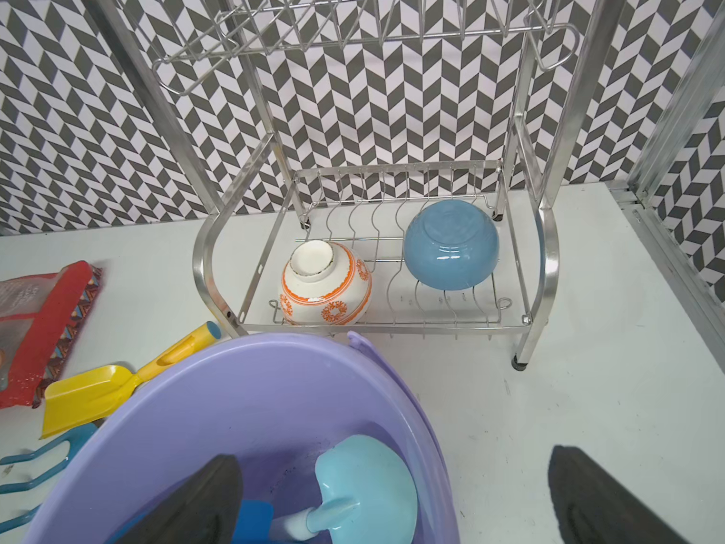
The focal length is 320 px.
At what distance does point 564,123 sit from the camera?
0.738 ft

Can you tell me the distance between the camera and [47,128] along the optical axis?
1.628 ft

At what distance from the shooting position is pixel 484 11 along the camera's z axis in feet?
1.244

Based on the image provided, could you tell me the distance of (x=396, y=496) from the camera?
7.60 inches

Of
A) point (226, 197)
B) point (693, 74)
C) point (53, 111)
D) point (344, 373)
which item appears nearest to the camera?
point (344, 373)

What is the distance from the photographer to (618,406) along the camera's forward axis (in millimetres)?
307

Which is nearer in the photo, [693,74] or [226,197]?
[226,197]

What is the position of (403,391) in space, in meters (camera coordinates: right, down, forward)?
(0.023, 0.063, 0.176)

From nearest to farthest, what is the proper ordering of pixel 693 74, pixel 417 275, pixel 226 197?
1. pixel 226 197
2. pixel 417 275
3. pixel 693 74

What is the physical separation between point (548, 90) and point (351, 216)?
326mm

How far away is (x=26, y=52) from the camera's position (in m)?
0.427

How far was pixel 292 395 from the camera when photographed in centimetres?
23.2

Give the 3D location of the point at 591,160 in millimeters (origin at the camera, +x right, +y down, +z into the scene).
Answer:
(364, -166, 495)

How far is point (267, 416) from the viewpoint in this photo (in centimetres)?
24.2

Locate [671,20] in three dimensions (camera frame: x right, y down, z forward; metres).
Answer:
(0.366, -0.280, 0.369)

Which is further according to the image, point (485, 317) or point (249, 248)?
point (249, 248)

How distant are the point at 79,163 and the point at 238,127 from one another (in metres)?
0.273

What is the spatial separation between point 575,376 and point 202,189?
418 mm

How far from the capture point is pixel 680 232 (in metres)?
0.464

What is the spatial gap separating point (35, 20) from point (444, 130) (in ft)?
1.709

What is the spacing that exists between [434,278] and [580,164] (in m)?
0.350

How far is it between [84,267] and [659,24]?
0.844m

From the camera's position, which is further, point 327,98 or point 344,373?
point 327,98
